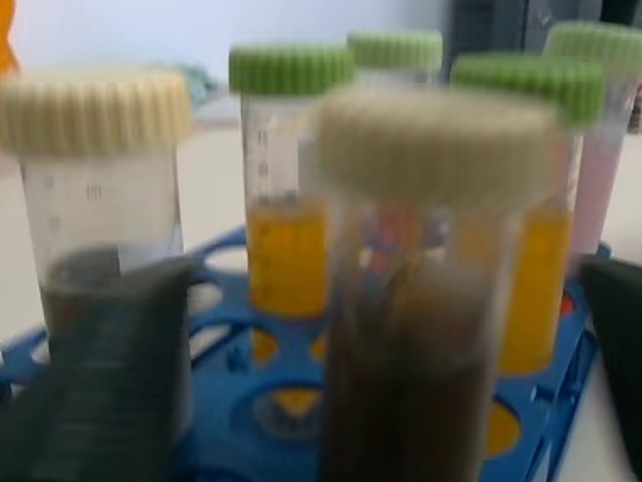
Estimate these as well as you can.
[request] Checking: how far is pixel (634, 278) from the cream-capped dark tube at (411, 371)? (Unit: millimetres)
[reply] 32 millimetres
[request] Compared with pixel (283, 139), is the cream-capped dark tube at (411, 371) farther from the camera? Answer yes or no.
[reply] no
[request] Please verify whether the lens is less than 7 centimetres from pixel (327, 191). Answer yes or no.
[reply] no
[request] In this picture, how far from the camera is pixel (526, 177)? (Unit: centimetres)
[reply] 8.4 centimetres
